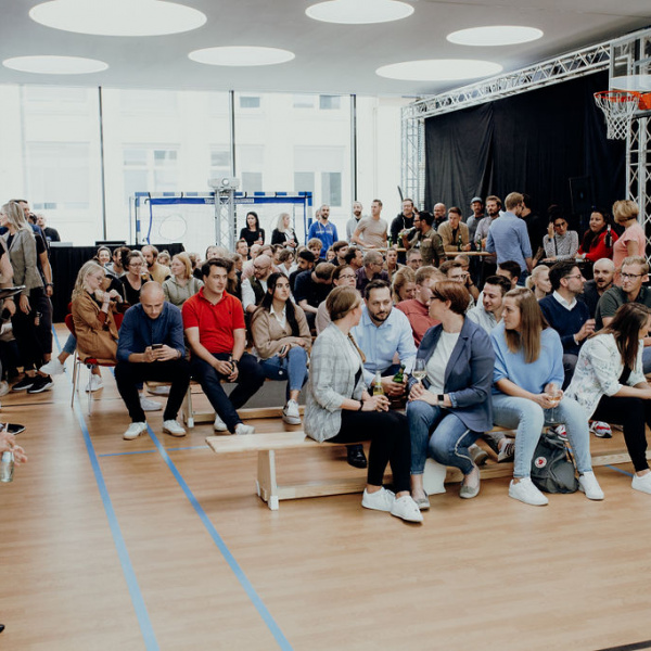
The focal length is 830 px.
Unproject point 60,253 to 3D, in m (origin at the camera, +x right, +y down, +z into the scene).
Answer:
(-4.24, -1.15, 13.18)

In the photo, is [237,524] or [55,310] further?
[55,310]

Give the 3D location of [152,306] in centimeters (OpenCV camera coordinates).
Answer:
(-122, -13, 581)

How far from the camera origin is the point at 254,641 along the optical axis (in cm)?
295

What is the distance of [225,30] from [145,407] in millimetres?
5344

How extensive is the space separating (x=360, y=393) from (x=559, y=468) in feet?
4.02

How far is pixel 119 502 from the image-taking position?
450cm

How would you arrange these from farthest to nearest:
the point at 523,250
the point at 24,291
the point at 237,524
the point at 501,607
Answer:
the point at 523,250, the point at 24,291, the point at 237,524, the point at 501,607

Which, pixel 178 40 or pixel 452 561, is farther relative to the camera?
pixel 178 40

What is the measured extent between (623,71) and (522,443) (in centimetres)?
707

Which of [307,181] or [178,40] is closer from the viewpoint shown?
[178,40]

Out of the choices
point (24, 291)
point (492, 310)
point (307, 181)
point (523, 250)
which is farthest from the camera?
point (307, 181)

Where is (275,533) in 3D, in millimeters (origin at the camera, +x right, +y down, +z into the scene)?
(-246, 1014, 4027)

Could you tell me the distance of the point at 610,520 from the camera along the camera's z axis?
4160 millimetres

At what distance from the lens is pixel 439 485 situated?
4613mm

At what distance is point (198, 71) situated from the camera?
12.8m

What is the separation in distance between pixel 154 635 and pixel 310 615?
23.1 inches

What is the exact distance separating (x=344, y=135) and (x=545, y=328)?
11.9 m

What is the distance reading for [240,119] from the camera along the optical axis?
15.4 m

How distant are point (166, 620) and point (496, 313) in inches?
129

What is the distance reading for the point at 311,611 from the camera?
319 cm

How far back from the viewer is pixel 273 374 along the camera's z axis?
610cm

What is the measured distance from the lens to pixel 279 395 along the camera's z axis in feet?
23.4
